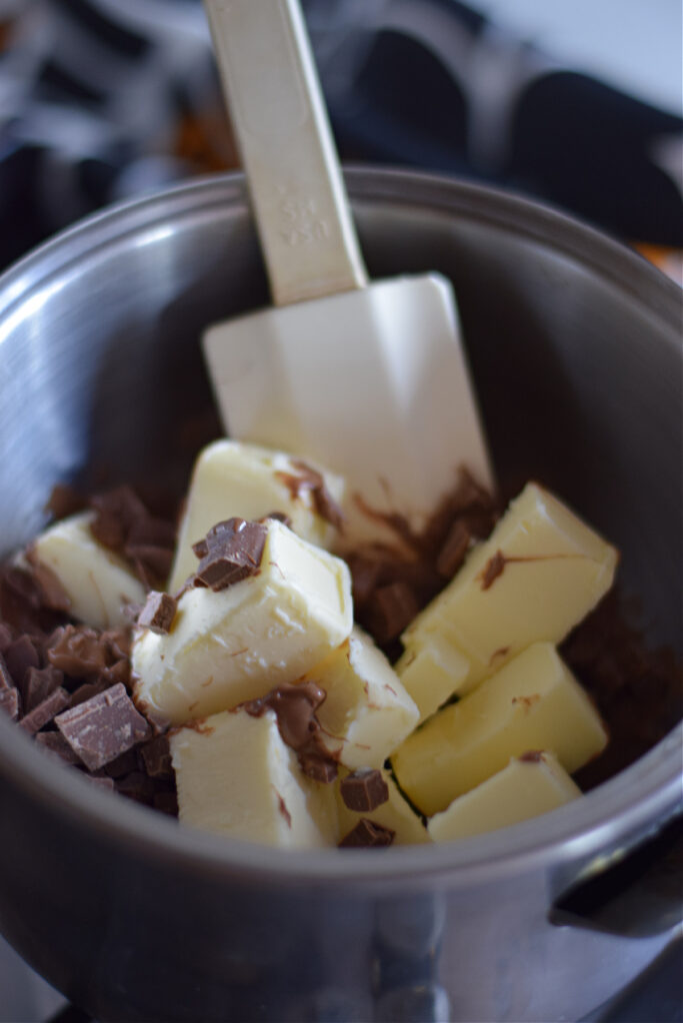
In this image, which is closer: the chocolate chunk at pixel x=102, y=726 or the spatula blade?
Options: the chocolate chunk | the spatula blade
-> the chocolate chunk
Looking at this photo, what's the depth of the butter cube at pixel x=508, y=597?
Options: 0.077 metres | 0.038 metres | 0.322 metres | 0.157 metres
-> 0.322 metres
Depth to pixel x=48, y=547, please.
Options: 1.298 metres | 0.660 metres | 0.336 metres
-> 0.336 metres
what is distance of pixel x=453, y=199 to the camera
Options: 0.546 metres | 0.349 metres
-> 0.349 metres
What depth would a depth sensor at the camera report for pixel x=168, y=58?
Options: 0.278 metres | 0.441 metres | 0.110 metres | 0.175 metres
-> 0.441 metres
